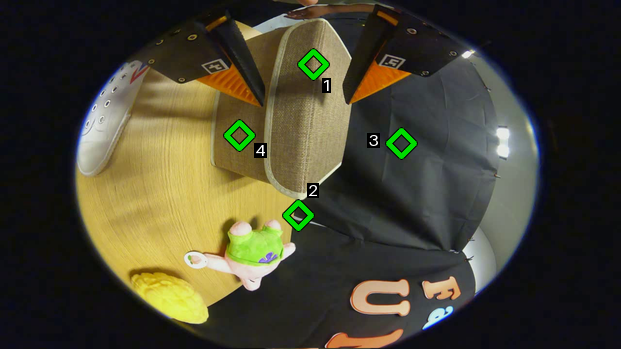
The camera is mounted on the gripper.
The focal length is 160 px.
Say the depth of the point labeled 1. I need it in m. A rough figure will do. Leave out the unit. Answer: 0.13
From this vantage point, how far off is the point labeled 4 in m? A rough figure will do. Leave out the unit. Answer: 0.20
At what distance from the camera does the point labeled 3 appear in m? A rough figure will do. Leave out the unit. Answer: 0.76
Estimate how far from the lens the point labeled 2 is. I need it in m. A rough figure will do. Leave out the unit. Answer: 1.10
